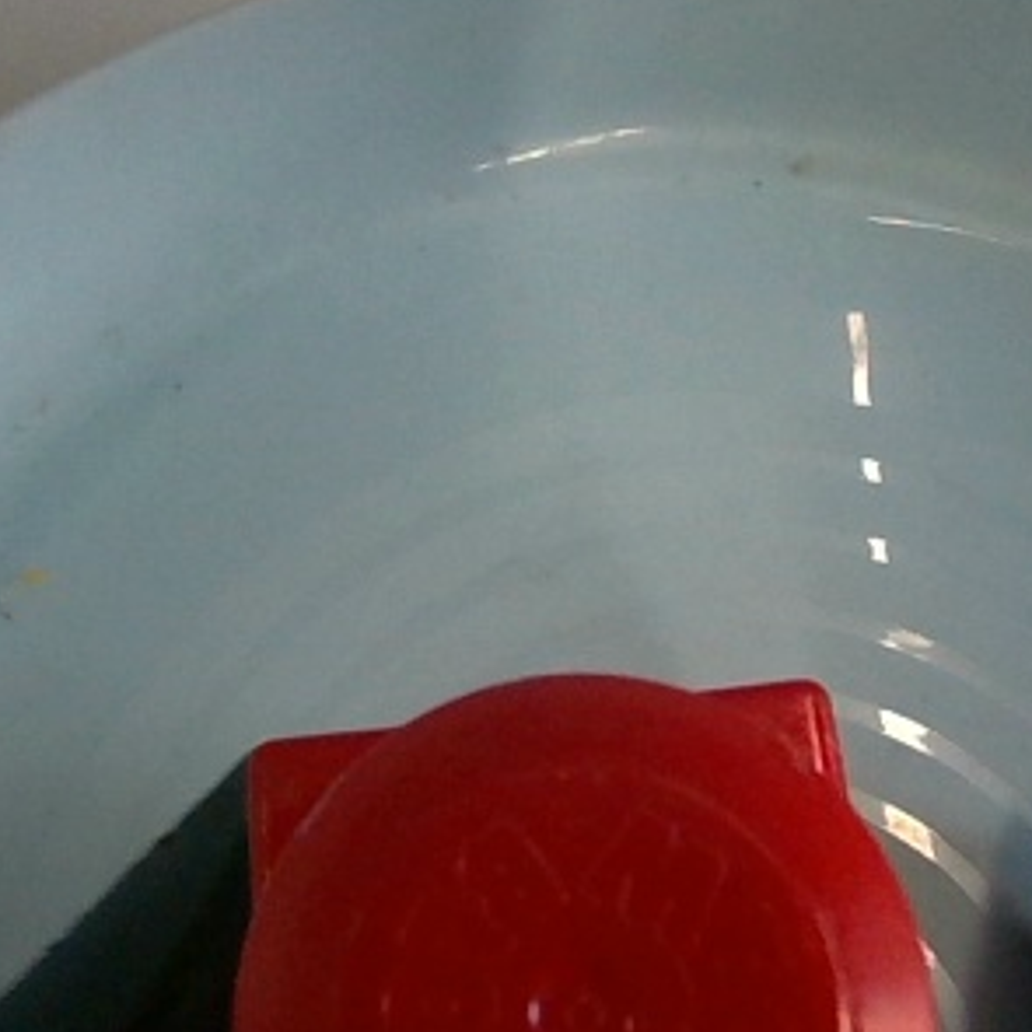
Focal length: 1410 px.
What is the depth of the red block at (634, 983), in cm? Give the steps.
True size ~ 3.4 cm
Edges: (236, 983), (932, 983)
Apparent size = 932 - 236 = 696 px
Depth = focal length * true size / apparent size = 1410 * 3.4 / 696 = 6.9 cm
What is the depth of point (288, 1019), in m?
0.066
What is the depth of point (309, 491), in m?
0.120
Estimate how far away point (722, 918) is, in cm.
6.6
